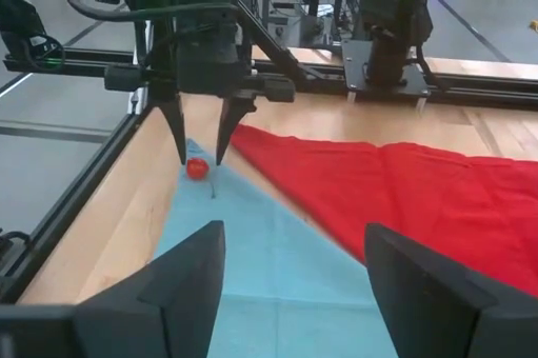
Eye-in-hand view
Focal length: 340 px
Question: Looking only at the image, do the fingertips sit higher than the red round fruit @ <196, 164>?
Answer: No.

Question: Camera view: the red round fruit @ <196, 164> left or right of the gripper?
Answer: Confirmed: left.

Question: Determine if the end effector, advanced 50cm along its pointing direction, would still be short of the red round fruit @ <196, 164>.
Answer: no

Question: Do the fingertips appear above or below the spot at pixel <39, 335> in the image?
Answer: In the image, the fingertips are above the spot at pixel <39, 335>.

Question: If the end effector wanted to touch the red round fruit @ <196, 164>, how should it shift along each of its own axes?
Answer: Move the gripper 8.3cm to the left, 5.4cm down and 26.7cm forward.

